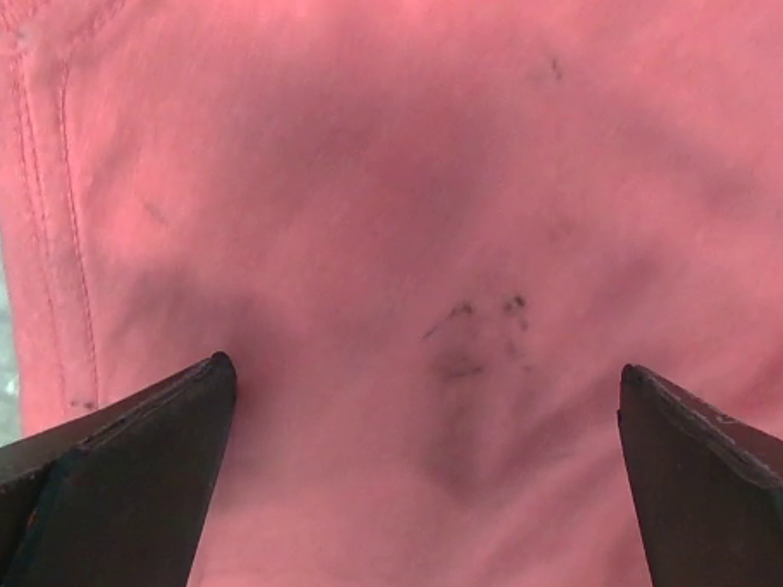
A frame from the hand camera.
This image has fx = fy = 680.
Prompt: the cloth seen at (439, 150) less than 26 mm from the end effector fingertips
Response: No

